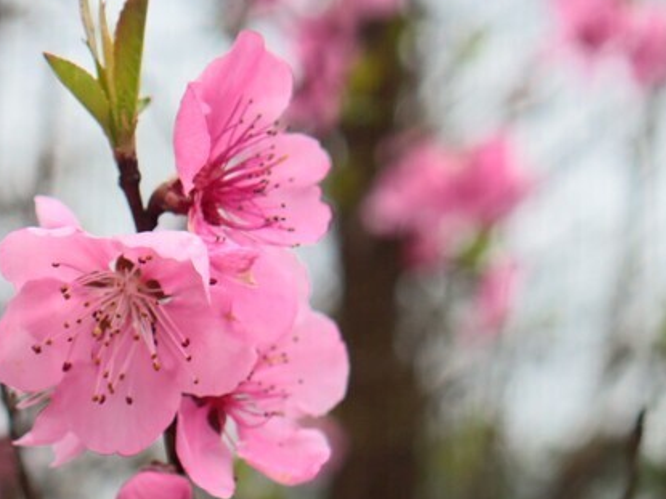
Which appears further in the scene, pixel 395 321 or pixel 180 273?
pixel 395 321

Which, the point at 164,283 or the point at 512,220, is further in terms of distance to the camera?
the point at 512,220

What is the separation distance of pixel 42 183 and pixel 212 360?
126 centimetres

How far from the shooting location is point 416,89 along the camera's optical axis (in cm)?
336

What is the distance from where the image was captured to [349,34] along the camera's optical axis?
2.86 meters

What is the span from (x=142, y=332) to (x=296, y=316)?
9cm

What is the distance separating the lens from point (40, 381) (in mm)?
768

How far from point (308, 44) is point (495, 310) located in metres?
0.80

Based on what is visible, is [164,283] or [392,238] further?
[392,238]

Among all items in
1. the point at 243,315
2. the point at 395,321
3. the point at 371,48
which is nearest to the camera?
the point at 243,315

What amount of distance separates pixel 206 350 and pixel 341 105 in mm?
1458

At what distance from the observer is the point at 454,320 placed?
324 cm

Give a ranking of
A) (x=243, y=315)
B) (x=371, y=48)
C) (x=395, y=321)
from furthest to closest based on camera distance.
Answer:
(x=395, y=321) > (x=371, y=48) > (x=243, y=315)

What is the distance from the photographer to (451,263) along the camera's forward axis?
2.78 meters

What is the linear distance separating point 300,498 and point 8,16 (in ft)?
6.23

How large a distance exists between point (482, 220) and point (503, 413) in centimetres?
47

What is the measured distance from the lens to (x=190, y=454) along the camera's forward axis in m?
0.73

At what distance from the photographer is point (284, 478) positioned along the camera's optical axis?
76cm

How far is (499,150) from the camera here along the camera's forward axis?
2.93 m

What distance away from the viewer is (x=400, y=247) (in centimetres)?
340

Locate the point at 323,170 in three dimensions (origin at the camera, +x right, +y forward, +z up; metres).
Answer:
(-0.01, 0.85, 0.05)

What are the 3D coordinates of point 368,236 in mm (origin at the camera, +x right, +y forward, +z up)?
(89, 3374, 33)

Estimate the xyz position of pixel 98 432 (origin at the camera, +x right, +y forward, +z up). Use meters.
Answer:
(-0.14, 0.74, -0.11)
